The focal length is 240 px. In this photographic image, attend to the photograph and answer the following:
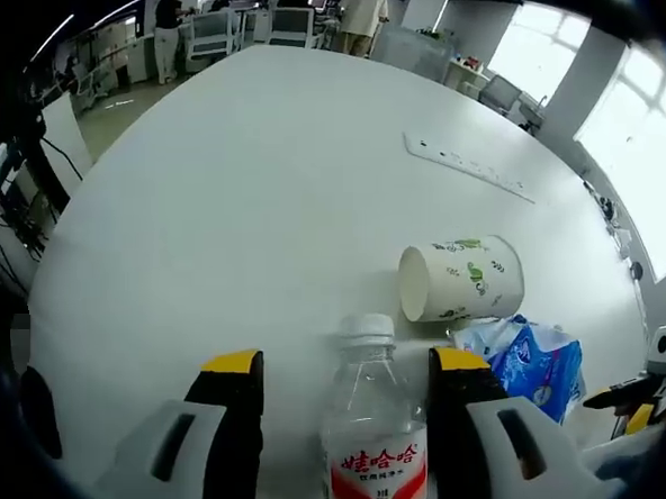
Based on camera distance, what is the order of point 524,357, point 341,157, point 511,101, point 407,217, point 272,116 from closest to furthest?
point 524,357 → point 407,217 → point 341,157 → point 272,116 → point 511,101

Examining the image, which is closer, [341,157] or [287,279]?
[287,279]

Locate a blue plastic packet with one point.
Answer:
(536, 364)

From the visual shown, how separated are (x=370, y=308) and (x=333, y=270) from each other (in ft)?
0.134

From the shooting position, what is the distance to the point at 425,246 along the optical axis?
0.487 ft

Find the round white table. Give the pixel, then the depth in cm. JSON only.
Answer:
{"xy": [237, 205], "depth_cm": 19.9}

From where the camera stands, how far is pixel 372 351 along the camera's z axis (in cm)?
11.2

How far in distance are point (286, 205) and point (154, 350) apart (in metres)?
0.165

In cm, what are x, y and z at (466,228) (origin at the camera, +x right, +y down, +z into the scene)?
(15.2, -2.4, 24.1)

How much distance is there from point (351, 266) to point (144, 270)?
0.572ft

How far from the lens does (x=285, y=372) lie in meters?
0.137

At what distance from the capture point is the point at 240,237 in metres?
0.183

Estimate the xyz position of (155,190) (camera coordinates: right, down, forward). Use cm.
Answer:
(-18.5, -6.0, 19.0)

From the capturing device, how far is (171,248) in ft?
0.538

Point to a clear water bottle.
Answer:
(372,439)

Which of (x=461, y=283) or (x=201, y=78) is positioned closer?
(x=461, y=283)

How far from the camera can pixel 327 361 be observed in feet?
0.479

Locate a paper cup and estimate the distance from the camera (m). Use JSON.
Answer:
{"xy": [462, 278], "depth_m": 0.131}

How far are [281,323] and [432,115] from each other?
49.0 cm

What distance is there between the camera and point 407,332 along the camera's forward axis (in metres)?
0.166

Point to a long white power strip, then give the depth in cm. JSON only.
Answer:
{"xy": [469, 164], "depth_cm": 32.7}

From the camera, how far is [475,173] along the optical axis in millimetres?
316
